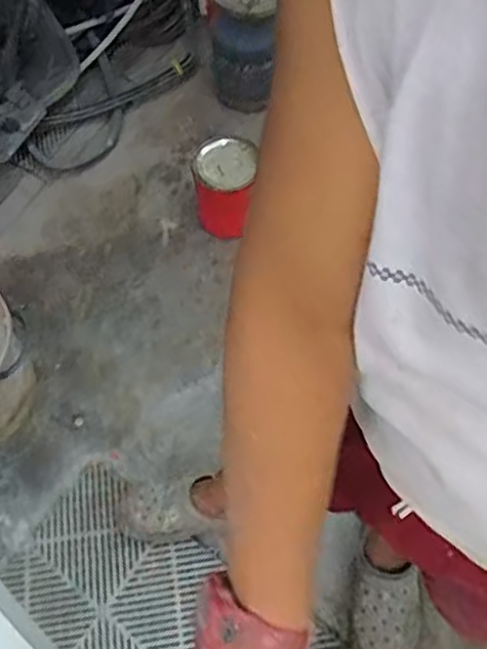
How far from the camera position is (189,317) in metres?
1.633

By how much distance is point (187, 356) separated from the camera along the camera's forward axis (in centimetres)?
160.1

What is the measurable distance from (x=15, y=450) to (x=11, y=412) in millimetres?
78

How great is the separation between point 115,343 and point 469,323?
1.349m

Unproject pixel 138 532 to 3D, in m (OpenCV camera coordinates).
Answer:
(-0.197, 0.381, 1.386)

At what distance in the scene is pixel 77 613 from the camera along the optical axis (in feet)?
4.571

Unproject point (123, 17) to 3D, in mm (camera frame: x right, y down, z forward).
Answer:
(-349, -892, 1954)

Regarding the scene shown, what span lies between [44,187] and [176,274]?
17.27 inches

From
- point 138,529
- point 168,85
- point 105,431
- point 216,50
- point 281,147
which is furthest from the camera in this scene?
point 168,85

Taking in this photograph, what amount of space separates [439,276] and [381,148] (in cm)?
6.7

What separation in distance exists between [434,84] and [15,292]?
60.30 inches

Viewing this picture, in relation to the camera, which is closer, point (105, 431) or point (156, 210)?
point (105, 431)

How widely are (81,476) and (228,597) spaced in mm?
1066

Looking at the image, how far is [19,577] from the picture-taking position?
1.412 meters

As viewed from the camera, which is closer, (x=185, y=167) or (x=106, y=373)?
(x=106, y=373)

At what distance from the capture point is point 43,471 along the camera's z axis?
151.4 cm

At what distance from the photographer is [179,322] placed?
5.349 feet

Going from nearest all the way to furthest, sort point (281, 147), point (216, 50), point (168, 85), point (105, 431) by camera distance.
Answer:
point (281, 147)
point (105, 431)
point (216, 50)
point (168, 85)

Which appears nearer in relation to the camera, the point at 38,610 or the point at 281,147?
the point at 281,147

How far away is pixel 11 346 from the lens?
53.99 inches

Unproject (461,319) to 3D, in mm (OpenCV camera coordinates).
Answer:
(102, -4, 338)

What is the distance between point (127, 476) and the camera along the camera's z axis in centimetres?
148.0

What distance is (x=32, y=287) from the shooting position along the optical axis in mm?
1693
